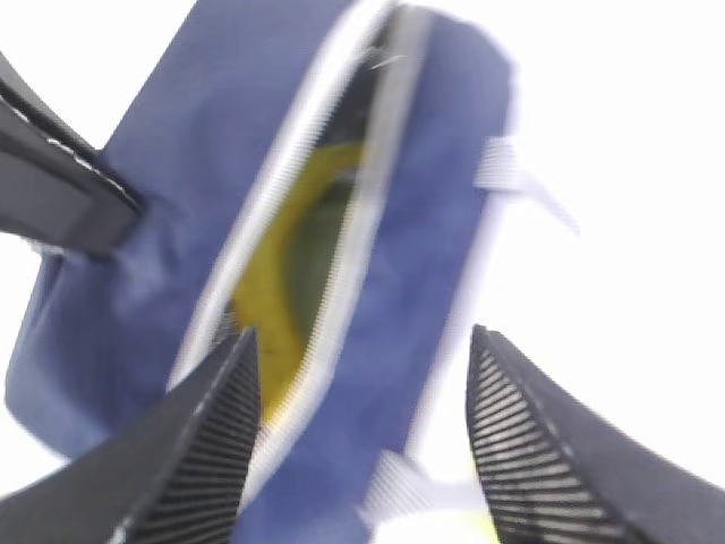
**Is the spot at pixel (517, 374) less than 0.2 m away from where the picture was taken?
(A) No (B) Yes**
B

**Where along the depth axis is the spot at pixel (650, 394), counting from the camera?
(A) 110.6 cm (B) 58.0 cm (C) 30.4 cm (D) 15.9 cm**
C

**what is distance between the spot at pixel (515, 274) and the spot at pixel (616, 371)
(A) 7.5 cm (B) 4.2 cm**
A

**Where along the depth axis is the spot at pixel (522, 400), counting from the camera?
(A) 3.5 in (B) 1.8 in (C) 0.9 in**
A

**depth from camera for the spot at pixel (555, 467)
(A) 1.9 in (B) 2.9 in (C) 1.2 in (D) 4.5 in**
B

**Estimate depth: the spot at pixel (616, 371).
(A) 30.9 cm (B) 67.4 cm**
A

